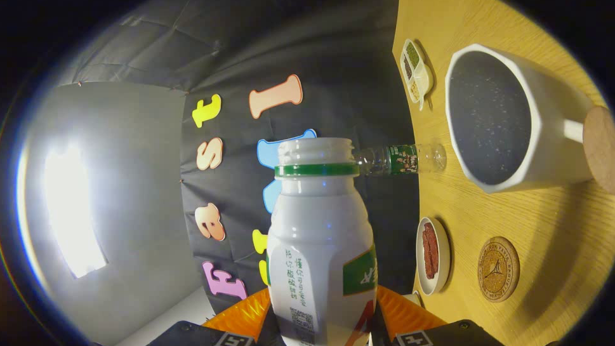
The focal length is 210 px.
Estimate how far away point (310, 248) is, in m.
0.08
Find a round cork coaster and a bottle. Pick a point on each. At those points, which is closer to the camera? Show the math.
Round cork coaster: at (497, 265), depth ≈ 15.9 cm
Bottle: at (323, 265), depth ≈ 8.0 cm
Compare the depths: 8.0 < 15.9
Closer to the camera: bottle
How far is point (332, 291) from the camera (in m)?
0.08
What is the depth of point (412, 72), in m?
0.38
